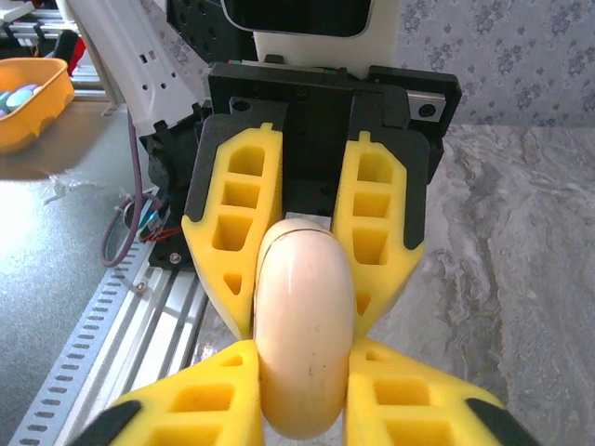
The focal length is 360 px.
Question: farther from camera: the spot at (290, 124) or the spot at (542, 297)?
(a) the spot at (290, 124) (b) the spot at (542, 297)
Answer: b

Question: Find the distance between the spot at (429, 108) and the camera.
(a) 7.0 centimeters (b) 14.9 centimeters
Answer: b

Question: At what distance from the camera does the spot at (261, 304) appear?
(a) 4.9 centimeters (b) 8.7 centimeters
Answer: b

Question: Depth estimate for the spot at (580, 341), please.
(a) 61.8 centimeters (b) 36.8 centimeters (c) 104.0 centimeters (d) 21.9 centimeters
Answer: b

Question: Measure how far the spot at (261, 304) and the spot at (580, 341) are from each other.
(a) 42.1 centimeters (b) 88.0 centimeters (c) 184.1 centimeters
Answer: a

Question: whether the spot at (295, 382) is farther from the viewer than the spot at (148, 348)
(a) Yes (b) No
Answer: b

